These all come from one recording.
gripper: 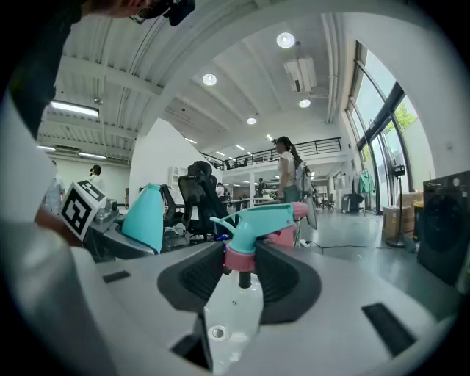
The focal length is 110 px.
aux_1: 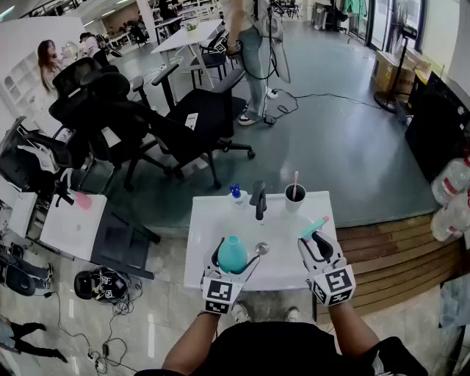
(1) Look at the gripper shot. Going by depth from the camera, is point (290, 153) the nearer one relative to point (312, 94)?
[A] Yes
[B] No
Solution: A
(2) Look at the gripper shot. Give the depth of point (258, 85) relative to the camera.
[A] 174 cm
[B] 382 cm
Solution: B
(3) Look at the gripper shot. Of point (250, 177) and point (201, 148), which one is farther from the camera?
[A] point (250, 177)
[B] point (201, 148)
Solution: B
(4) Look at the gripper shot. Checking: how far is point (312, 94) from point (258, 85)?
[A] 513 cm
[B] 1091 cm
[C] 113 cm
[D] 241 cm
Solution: D
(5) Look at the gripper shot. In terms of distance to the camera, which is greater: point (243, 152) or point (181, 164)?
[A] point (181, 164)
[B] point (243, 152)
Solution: B
